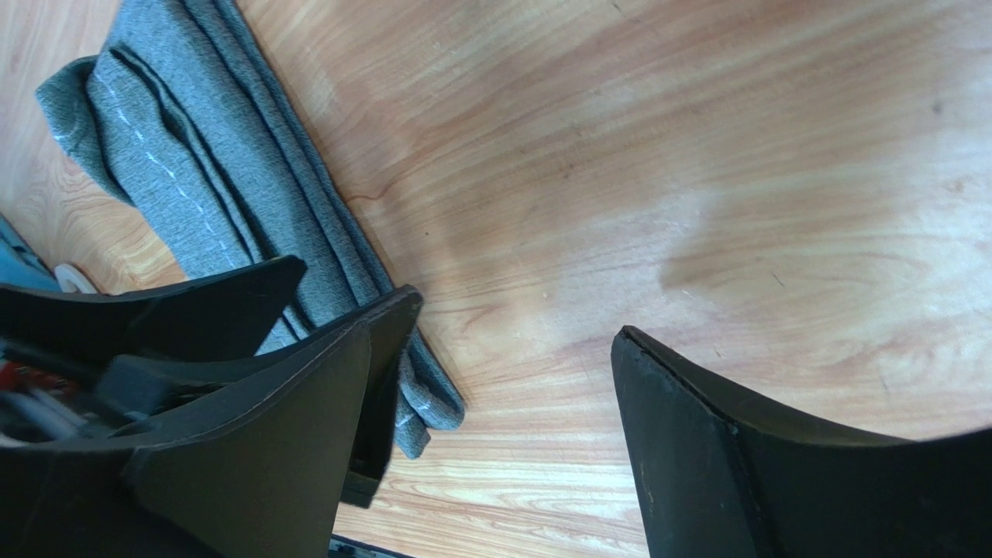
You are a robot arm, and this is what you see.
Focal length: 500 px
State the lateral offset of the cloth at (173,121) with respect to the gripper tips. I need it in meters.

left 0.153 m

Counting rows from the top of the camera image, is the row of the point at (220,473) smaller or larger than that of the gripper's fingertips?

larger

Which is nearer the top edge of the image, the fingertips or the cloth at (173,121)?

the cloth at (173,121)

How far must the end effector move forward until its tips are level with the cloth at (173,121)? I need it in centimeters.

approx. 13.0 cm

